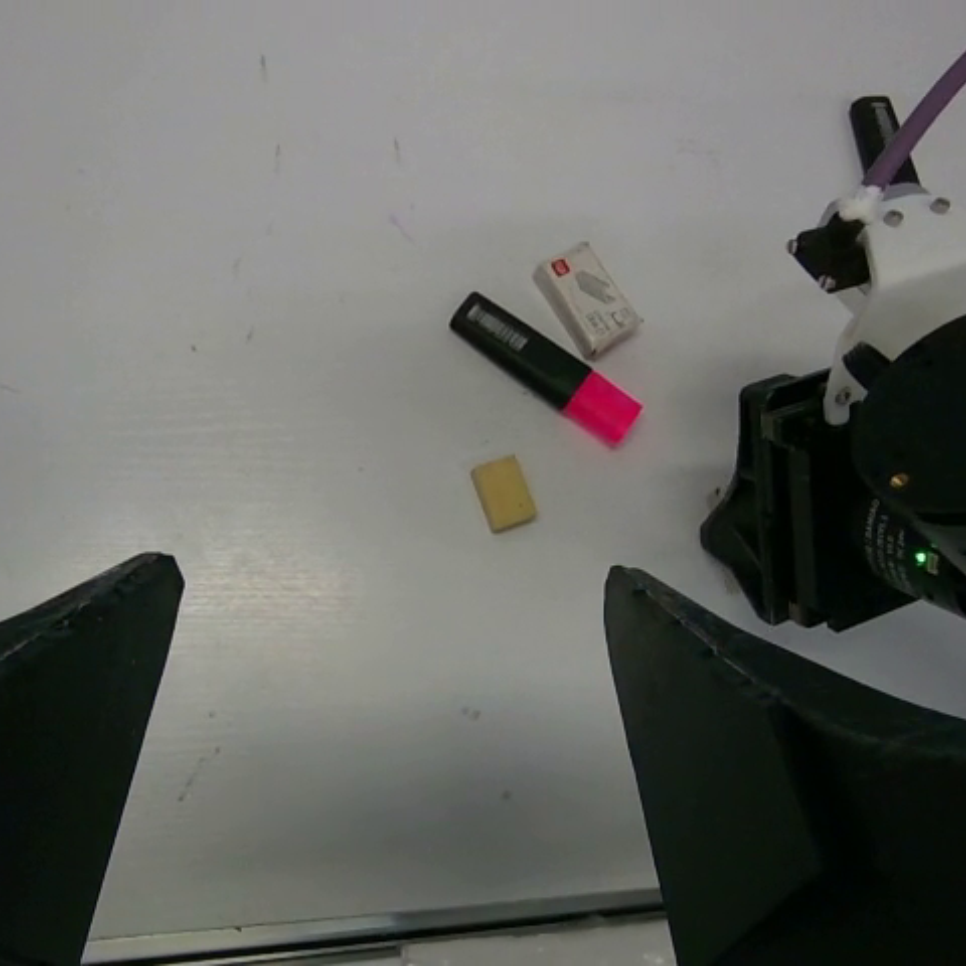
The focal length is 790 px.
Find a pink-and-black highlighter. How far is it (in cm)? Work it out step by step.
Position in the image: (586, 397)
Edge pixels: (459, 308), (628, 427)
Apparent size = sqrt((628 - 459)^2 + (427 - 308)^2) = 207 px
Actual size: about 10.3 cm
Depth = focal length * actual size / apparent size = 790 * 10.3 / 207 = 39.3 cm
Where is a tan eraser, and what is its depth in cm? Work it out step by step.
Position in the image: (502, 484)
Edge pixels: (492, 460), (515, 525)
Apparent size = sqrt((515 - 492)^2 + (525 - 460)^2) = 69 px
Actual size: about 3.3 cm
Depth = focal length * actual size / apparent size = 790 * 3.3 / 69 = 37.8 cm
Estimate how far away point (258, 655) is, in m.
0.362
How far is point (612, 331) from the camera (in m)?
0.401
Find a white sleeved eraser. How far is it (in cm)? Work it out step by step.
Position in the image: (572, 280)
Edge pixels: (558, 256), (616, 343)
Apparent size = sqrt((616 - 558)^2 + (343 - 256)^2) = 105 px
Actual size: about 5.4 cm
Depth = focal length * actual size / apparent size = 790 * 5.4 / 105 = 40.6 cm
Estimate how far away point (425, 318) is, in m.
0.406
